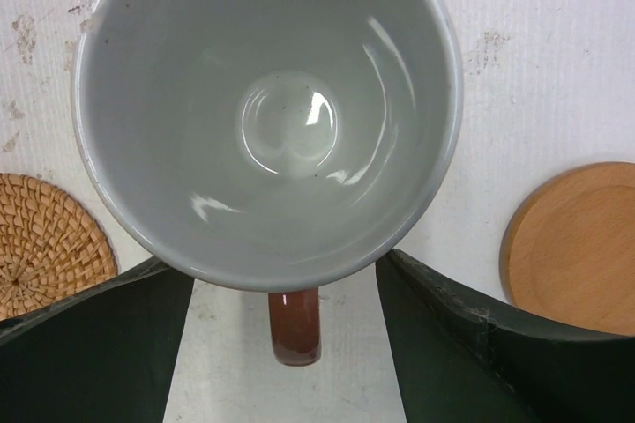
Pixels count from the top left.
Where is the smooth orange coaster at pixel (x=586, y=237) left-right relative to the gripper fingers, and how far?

0.140 m to the right

